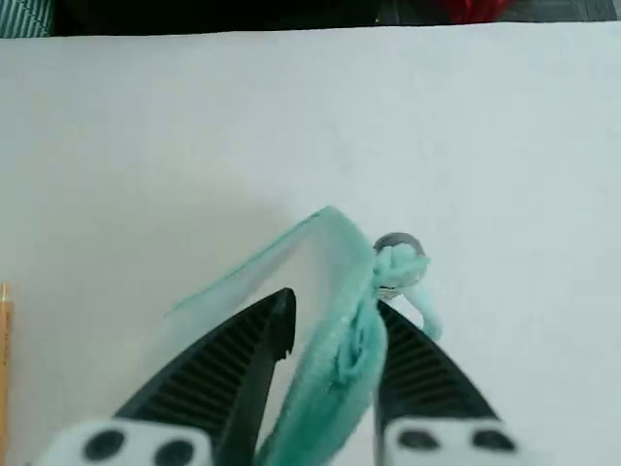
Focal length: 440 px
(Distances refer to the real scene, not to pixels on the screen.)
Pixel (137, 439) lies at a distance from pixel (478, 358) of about 11.3 inches.
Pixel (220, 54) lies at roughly 14.9 inches from the camera.
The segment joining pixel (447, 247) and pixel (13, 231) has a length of 13.3 inches.
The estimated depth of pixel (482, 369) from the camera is 12.4 inches.
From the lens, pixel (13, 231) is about 13.5 inches away.
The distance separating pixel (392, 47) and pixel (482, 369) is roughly 10.6 inches.
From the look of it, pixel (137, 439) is 2.9 inches from the camera.
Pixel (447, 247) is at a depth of 13.3 inches.
